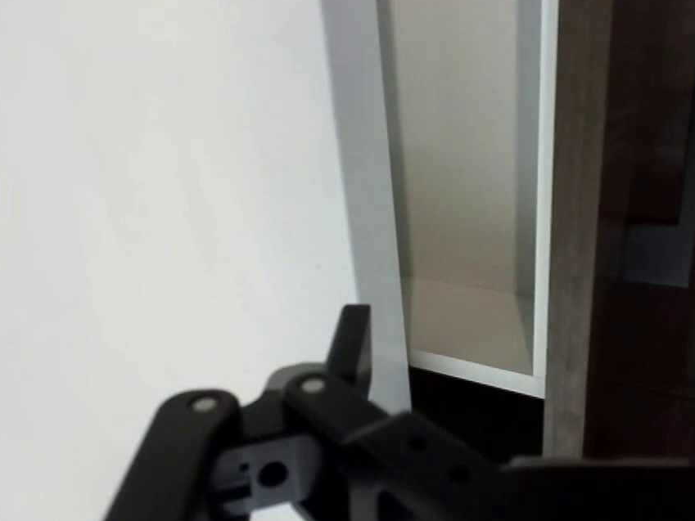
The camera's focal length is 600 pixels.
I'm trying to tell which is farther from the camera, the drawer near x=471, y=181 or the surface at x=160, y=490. the drawer near x=471, y=181
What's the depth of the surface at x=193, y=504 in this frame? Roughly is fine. 9 cm
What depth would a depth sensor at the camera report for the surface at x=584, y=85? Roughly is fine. 21 cm
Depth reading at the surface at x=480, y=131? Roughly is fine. 37 cm
